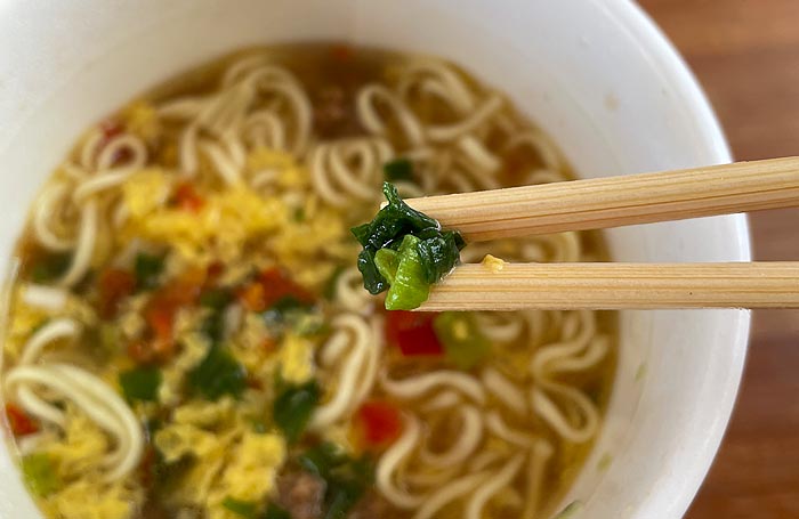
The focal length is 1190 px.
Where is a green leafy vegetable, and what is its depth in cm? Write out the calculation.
Pixel: (414, 253)
Endpoints: (382, 187), (428, 290)
Size in pixels = √((428 - 382)² + (290 - 187)²) = 113 px
True size ≈ 1.4 cm
Distance = focal length × true size / size in pixels = 1190 × 1.4 / 113 = 14.7 cm
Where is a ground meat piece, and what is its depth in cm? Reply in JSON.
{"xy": [335, 112], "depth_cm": 20.1}
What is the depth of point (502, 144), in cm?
19.8
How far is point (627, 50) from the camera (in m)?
0.16
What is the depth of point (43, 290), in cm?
18.5
